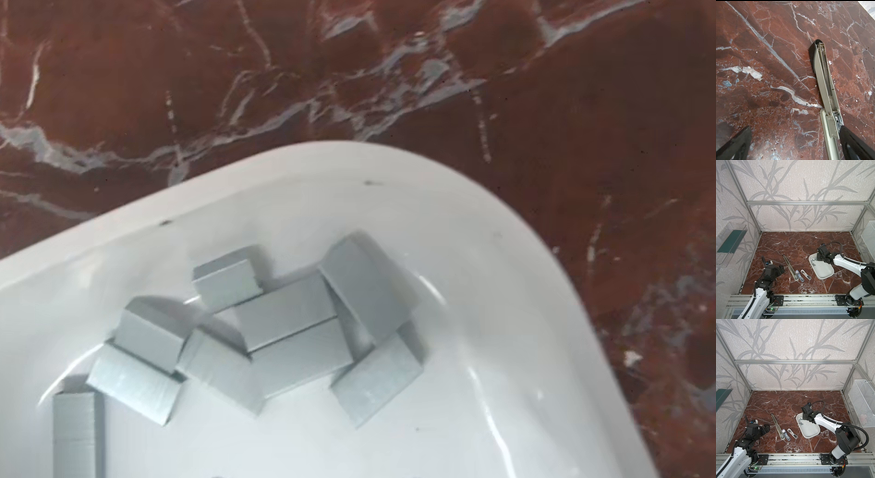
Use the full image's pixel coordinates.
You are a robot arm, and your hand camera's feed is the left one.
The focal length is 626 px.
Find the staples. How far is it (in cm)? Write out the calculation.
Position in the image: (269, 335)
Endpoints: (239, 330), (328, 292)
Size in the image = √((328 − 239)² + (330 − 292)²) = 97 px
Real size ≈ 2.7 cm
Distance from the camera = focal length × real size ÷ size in the image = 626 × 2.7 ÷ 97 = 17.4 cm
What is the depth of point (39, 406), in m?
0.18
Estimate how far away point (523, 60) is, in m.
0.19
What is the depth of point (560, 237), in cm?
18.1
